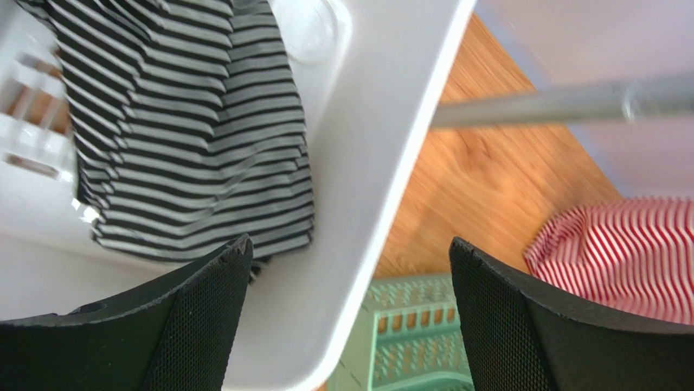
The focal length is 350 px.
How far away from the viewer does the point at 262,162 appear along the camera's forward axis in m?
0.263

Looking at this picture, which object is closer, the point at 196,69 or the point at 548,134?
the point at 196,69

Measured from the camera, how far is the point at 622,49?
16.47 inches

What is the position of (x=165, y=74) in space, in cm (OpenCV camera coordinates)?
(-12.3, -8.2, 23.0)

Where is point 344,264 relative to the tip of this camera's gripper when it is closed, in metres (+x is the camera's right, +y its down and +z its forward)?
(-0.004, 0.026, 0.095)

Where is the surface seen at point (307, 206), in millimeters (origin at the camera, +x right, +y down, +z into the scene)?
(-35, 6, 281)

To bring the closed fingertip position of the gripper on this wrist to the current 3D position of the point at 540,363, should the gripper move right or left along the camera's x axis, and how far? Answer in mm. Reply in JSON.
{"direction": "right", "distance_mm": 42}

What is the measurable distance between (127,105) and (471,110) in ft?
0.817

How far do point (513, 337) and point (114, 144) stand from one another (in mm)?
255

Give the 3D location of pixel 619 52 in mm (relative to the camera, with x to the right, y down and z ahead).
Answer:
(327, -178, 424)

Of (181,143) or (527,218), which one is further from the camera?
(527,218)

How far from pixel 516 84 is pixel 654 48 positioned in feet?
0.519

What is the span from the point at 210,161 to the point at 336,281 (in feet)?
0.404

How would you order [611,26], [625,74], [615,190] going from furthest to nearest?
[615,190]
[625,74]
[611,26]

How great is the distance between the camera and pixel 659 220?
0.455 metres

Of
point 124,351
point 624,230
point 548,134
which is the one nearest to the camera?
point 124,351

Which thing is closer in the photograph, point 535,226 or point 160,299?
point 160,299

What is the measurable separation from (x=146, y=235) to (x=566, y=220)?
0.591 meters

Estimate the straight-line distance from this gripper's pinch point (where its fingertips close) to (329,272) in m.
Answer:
0.111

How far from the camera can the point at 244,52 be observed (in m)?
0.249

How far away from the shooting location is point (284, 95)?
0.865ft

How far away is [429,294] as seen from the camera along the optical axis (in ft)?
1.344

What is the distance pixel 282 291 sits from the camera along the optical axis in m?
0.279

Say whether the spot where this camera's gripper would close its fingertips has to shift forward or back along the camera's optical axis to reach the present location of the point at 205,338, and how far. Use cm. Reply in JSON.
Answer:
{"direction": "back", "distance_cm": 4.8}

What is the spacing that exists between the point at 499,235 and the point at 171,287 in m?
0.531

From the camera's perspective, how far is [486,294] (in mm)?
107

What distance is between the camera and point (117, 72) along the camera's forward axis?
8.89 inches
